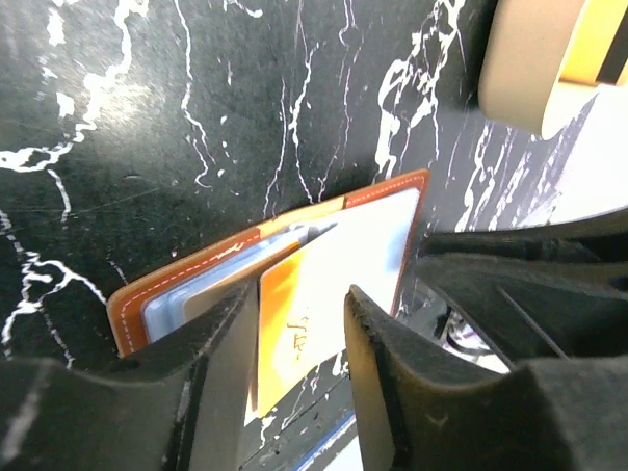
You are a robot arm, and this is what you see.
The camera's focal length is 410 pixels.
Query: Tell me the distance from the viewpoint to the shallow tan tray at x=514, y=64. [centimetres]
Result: about 21.2 centimetres
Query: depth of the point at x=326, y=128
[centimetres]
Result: about 15.7 centimetres
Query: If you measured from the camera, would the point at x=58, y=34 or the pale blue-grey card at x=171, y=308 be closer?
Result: the point at x=58, y=34
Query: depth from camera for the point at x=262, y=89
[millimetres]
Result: about 125 millimetres
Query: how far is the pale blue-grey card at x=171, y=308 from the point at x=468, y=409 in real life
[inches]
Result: about 4.1 inches
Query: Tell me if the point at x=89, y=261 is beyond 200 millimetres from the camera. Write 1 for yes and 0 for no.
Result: 0
